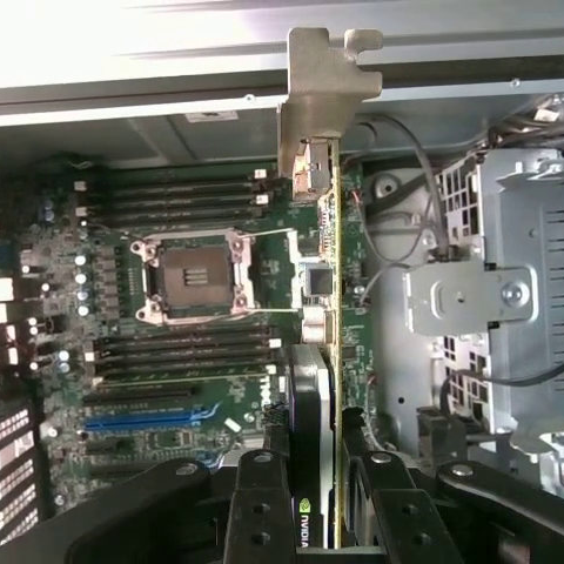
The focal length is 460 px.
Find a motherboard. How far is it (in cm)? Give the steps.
Location: (178, 281)
Endpoints: (28, 341), (368, 318)
Size in pixels = √((368 - 28)² + (341 - 318)²) = 341 px
Physical size ≈ 28.1 cm
Distance = focal length × physical size / size in pixels = 460 × 28.1 / 341 = 37.9 cm
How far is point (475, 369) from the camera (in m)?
0.34
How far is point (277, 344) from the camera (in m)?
0.37
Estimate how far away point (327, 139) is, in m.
0.14
